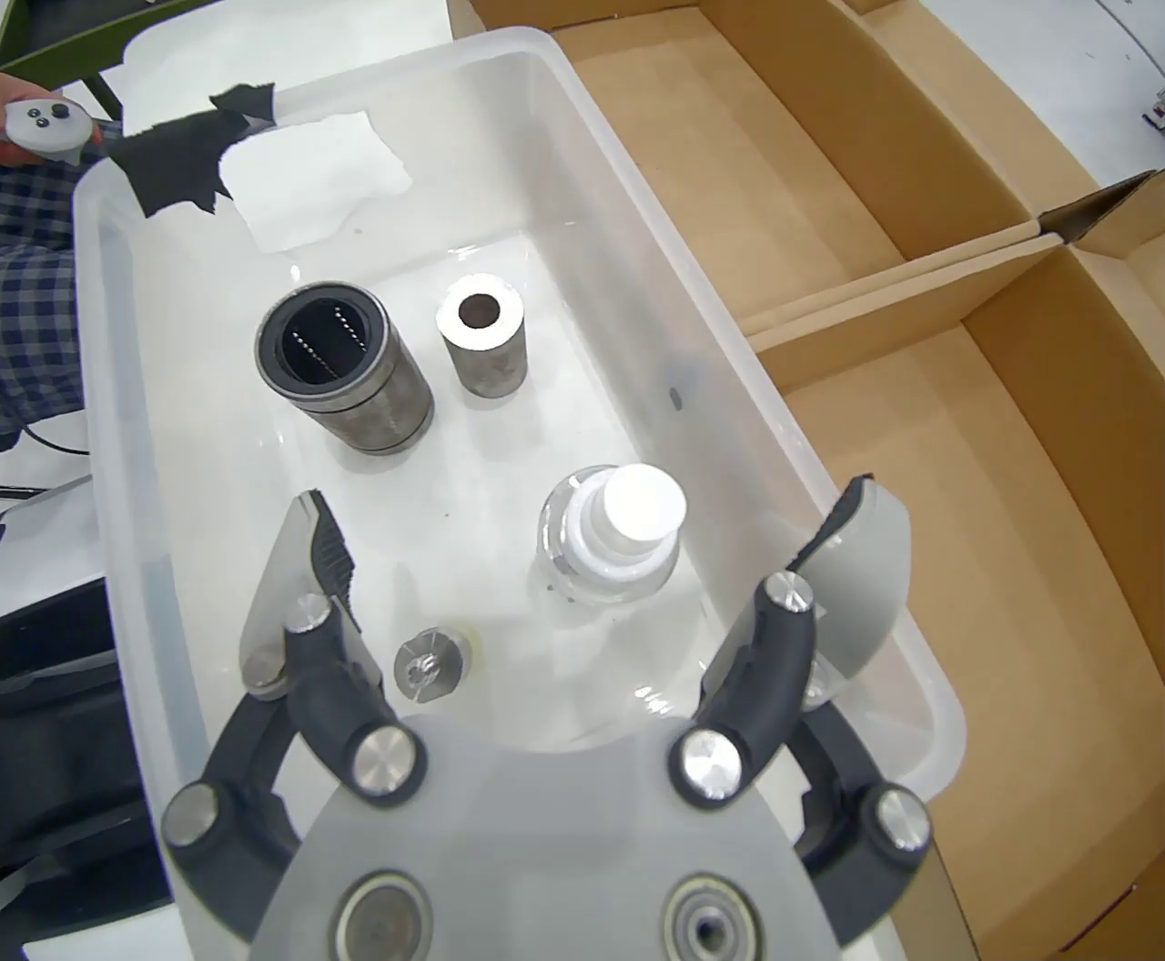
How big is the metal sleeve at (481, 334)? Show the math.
Actual size ≈ 6.0 cm
Endpoints: (478, 274), (485, 397)
Size in the image = √((485 − 478)² + (397 − 274)²) = 123 px
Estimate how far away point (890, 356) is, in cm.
24.0
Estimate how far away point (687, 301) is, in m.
0.14
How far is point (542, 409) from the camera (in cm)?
23.1
